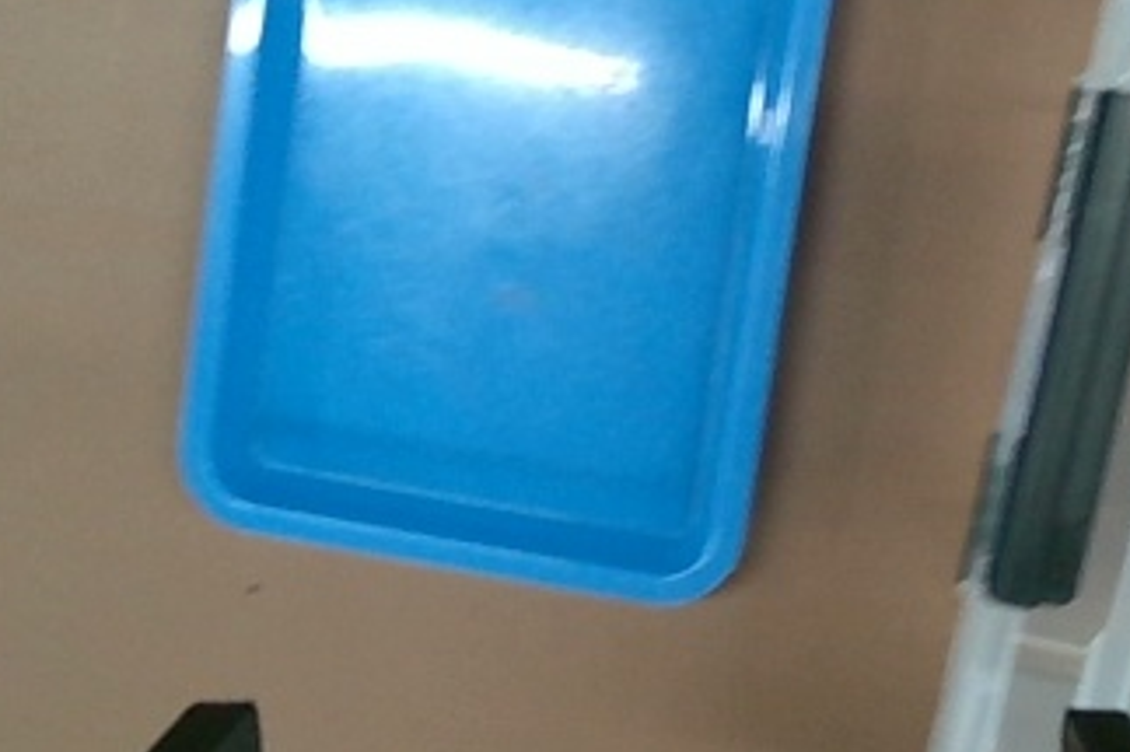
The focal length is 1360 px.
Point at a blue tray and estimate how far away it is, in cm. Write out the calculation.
Position in the image: (519, 78)
Edge pixels: (218, 157), (788, 248)
Size in pixels = sqrt((788 - 218)**2 + (248 - 157)**2) = 577 px
Real size ~ 26.4 cm
Depth = focal length * real size / size in pixels = 1360 * 26.4 / 577 = 62.2 cm
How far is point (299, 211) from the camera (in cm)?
64.0
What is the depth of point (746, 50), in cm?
62.3
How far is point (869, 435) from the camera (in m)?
0.636
